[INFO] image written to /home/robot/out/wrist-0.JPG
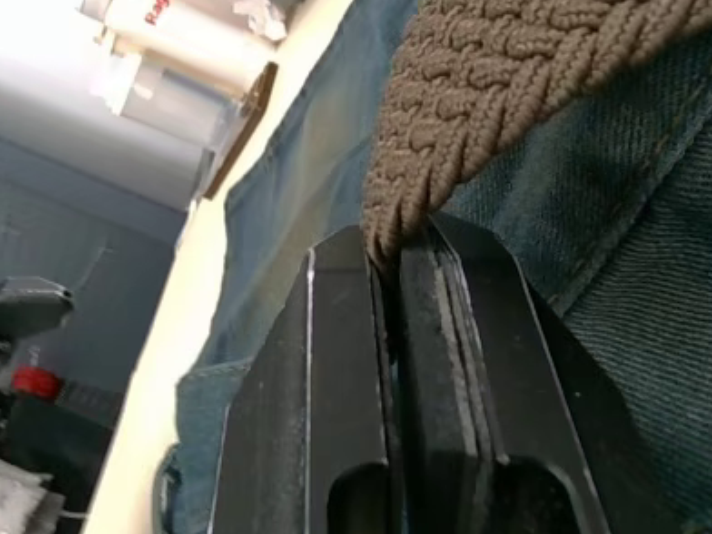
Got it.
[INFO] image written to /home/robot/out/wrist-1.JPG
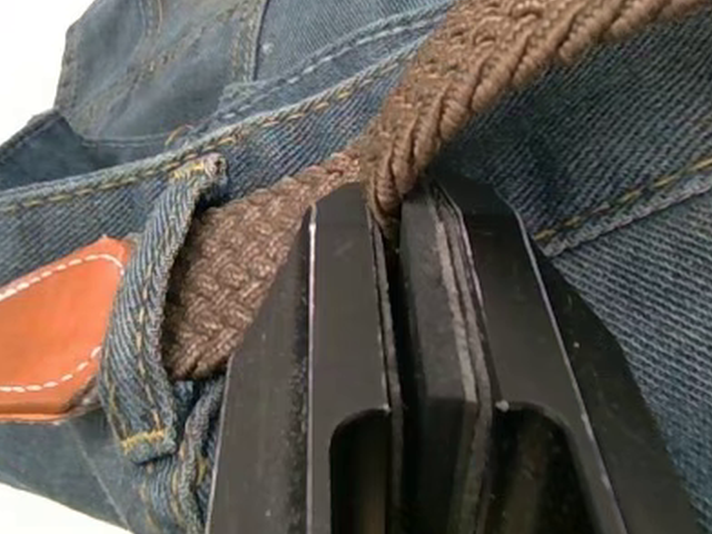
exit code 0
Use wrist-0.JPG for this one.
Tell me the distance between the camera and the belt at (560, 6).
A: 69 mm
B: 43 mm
A: 69 mm
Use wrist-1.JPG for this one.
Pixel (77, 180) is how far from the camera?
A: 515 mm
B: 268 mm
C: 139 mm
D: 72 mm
C: 139 mm
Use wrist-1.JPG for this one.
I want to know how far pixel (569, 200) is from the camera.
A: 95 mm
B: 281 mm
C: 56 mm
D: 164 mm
A: 95 mm
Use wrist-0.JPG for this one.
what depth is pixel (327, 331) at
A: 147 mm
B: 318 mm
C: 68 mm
C: 68 mm
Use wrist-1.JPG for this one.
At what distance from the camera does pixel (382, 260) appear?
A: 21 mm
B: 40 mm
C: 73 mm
C: 73 mm
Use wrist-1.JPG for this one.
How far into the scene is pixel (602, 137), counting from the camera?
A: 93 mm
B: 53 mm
A: 93 mm
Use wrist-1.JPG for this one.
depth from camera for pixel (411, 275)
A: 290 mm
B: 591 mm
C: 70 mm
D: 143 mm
C: 70 mm
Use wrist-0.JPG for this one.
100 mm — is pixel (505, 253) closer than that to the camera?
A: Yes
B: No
A: Yes
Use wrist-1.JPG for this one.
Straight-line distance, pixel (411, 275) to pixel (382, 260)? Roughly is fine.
4 mm.
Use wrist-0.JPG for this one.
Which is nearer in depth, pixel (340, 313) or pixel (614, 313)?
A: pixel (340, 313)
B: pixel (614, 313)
A: pixel (340, 313)
